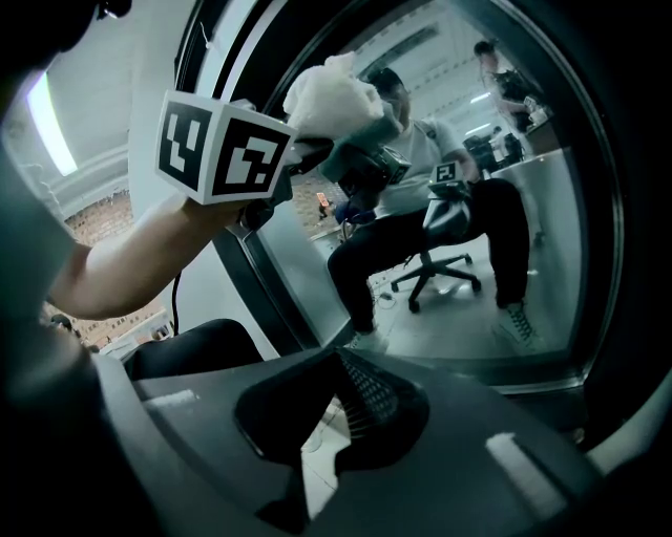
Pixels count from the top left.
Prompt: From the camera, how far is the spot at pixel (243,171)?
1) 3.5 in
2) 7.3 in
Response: 1

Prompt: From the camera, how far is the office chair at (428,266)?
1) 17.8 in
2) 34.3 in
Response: 2

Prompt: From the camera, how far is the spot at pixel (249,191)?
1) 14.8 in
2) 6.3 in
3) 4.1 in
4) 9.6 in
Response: 3

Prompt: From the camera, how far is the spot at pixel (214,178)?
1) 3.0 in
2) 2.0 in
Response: 1

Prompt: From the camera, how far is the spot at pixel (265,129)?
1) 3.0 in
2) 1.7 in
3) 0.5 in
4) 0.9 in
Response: 1

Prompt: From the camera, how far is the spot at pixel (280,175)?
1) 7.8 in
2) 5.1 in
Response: 2

